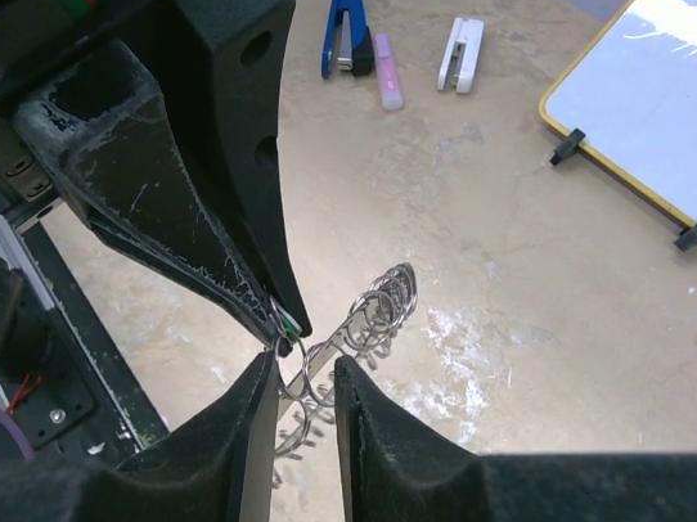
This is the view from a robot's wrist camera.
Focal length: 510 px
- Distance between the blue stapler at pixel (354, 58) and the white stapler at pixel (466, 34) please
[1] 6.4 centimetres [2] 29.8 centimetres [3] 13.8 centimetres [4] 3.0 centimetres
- 3
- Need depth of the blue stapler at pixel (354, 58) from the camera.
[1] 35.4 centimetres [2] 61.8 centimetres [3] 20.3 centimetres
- 2
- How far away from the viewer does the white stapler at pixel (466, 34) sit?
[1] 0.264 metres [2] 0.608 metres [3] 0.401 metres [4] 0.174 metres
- 2
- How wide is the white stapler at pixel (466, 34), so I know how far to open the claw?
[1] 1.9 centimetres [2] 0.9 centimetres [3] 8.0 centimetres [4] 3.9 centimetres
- 4
